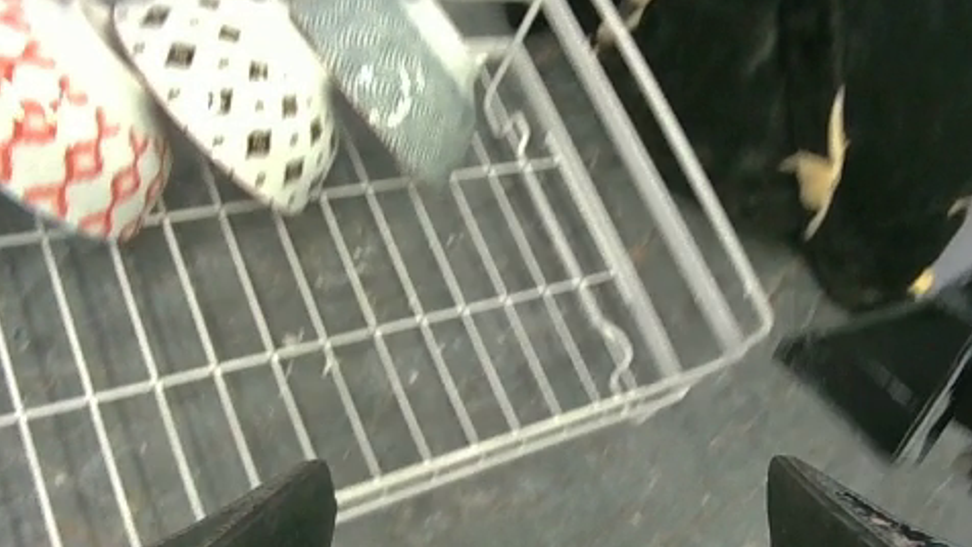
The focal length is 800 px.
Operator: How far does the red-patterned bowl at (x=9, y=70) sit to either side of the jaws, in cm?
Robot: Left: 19.9 cm.
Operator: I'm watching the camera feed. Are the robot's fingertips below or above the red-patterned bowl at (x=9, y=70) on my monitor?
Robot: Below.
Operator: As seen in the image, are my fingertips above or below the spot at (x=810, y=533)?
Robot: Above.
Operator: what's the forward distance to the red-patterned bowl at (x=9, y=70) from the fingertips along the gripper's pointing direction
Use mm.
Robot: About 193 mm.
